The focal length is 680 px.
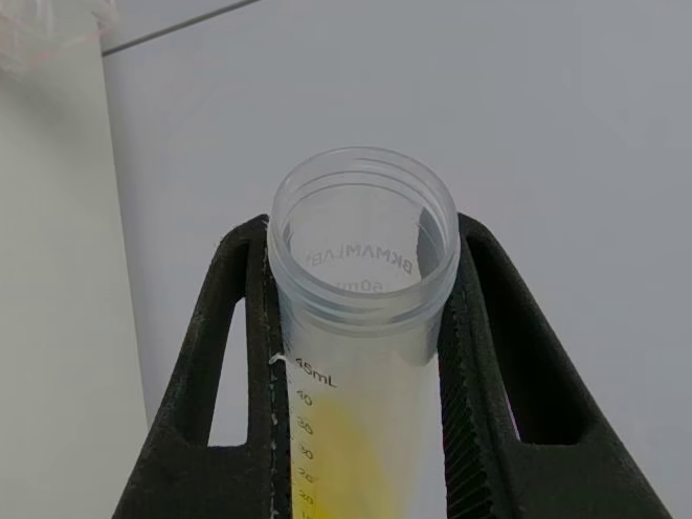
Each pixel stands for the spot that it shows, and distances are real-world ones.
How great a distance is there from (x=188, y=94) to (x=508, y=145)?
0.209 metres

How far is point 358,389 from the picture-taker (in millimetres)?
115

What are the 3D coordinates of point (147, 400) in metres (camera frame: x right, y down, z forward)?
(-0.127, 0.090, 0.425)

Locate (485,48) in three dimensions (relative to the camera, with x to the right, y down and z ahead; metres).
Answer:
(0.079, -0.121, 0.397)

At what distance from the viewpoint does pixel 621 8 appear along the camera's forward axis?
379 millimetres

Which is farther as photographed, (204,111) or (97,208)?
(204,111)

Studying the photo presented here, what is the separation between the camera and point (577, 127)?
379 mm

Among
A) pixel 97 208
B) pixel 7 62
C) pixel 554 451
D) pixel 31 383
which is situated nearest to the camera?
pixel 554 451

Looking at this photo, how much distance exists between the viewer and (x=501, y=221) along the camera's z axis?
0.385 m

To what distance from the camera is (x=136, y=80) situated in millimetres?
460

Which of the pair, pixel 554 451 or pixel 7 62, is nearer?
pixel 554 451

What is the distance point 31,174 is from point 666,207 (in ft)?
1.101

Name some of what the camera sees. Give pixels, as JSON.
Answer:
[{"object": "clear test tube", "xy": [357, 383]}]

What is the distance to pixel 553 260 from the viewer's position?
37.6 centimetres

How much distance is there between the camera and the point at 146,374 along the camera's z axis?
1.406ft

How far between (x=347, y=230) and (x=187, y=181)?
336 millimetres

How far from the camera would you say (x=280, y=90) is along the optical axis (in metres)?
0.431

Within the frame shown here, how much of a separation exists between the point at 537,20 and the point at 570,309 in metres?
0.162
